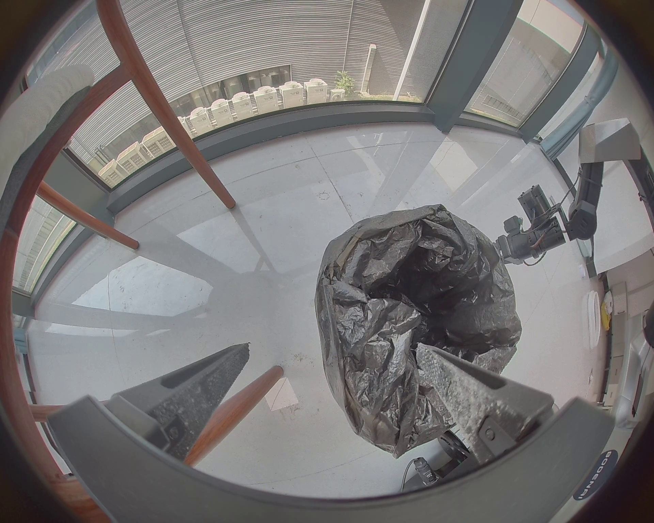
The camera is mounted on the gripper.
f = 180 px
camera range to the spot at pixel (262, 304): 36.7 cm.
camera range to the spot at pixel (175, 255): 38.5 cm.
camera range to the spot at pixel (202, 323): 34.2 cm.
camera range to the spot at pixel (185, 273): 37.3 cm.
camera range to the spot at pixel (391, 149): 54.9 cm.
